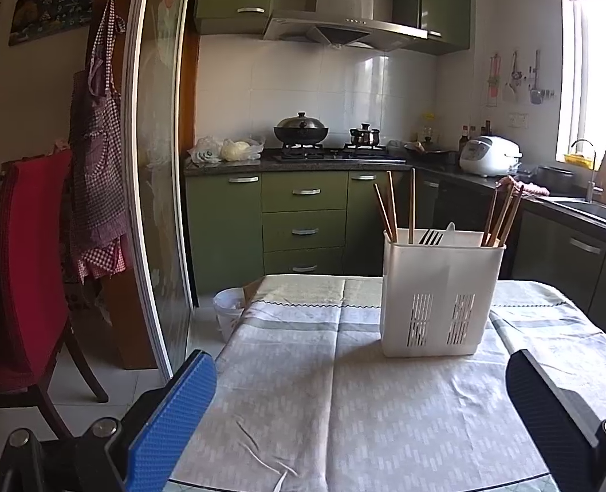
Operator: Checking: how far is the point at column 279, row 257 from my camera right now? Use m. Use a full sentence.
Robot: In this image, the depth of the point at column 279, row 257 is roughly 2.01 m.
Operator: Is the distance from the camera to the cloth-covered table @ column 364, row 431 greater than the distance to the small white bin @ column 232, row 308? True or false?
Robot: False.
Operator: How far is the white slotted utensil holder @ column 441, row 295 from where the picture was taken? Use m. Use a full sentence.
Robot: The estimated depth of the white slotted utensil holder @ column 441, row 295 from the camera is 0.39 m.
Operator: How far apart are the cloth-covered table @ column 364, row 431 and the small white bin @ column 232, row 308 in real space, point to point? Use m. Use a full sentence.
Robot: In the real scene, the cloth-covered table @ column 364, row 431 and the small white bin @ column 232, row 308 are separated by 1.49 m, point to point.
Operator: Do you think the point at column 509, row 71 or the point at column 82, row 276 is closer to the camera? Use a full sentence.
Robot: Depth-wise, of the point at column 509, row 71 and the point at column 82, row 276, the nearer is the point at column 82, row 276.
